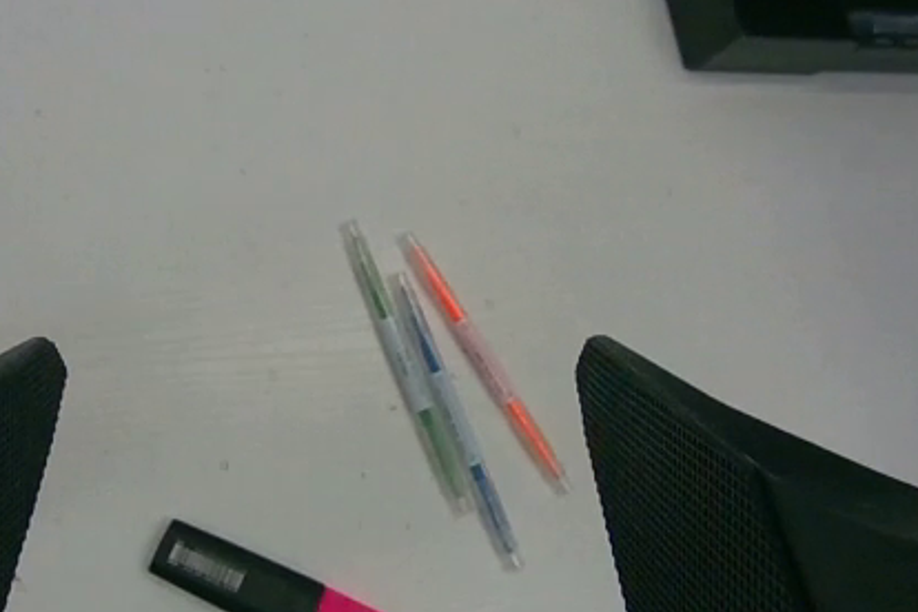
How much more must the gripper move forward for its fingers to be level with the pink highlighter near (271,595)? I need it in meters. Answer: 0.054 m.
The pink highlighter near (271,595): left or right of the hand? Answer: Left.
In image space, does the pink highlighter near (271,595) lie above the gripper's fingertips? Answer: No.
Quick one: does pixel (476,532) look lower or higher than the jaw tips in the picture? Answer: Lower.
